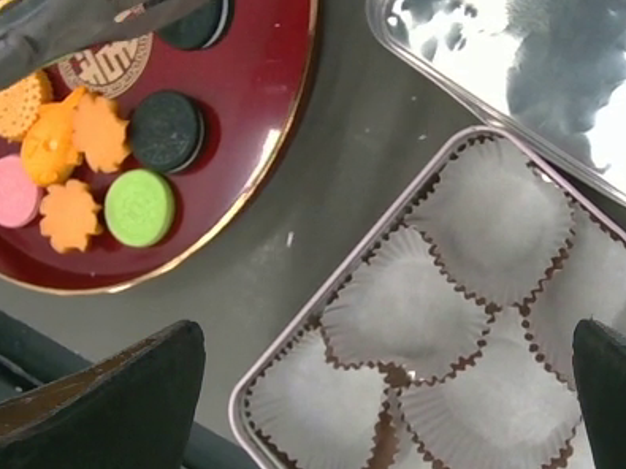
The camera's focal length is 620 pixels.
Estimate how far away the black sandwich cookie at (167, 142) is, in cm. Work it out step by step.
Actual size ≈ 4.5 cm
Opposite edges: (167, 91), (167, 171)
Size in pixels = 171 − 91 = 80 px
Distance = focal length × actual size ÷ size in pixels = 620 × 4.5 ÷ 80 = 34.9 cm
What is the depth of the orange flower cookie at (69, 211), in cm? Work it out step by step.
Actual size ≈ 4.0 cm
Opposite edges: (67, 181), (72, 251)
Size in pixels = √((72 − 67)² + (251 − 181)²) = 70 px
Distance = focal length × actual size ÷ size in pixels = 620 × 4.0 ÷ 70 = 35.4 cm
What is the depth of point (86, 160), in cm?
37.0
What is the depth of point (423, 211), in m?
0.28
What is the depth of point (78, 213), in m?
0.35
